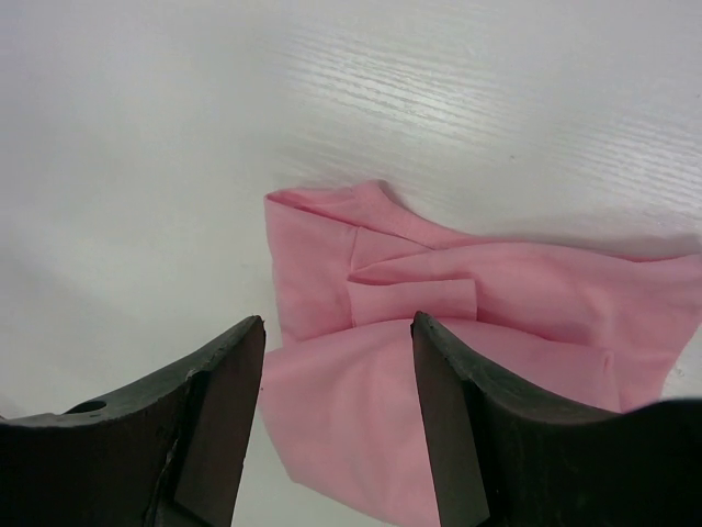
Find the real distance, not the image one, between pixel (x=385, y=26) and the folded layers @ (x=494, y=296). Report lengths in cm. 14.5cm.
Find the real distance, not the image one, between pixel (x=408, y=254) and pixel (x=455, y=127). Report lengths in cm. 6.8cm.
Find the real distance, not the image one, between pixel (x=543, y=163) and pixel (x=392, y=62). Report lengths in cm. 9.0cm.
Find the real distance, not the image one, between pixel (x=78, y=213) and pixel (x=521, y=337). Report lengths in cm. 33.3cm.
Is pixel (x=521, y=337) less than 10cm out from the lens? Nope.
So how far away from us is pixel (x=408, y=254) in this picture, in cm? 23.4cm.
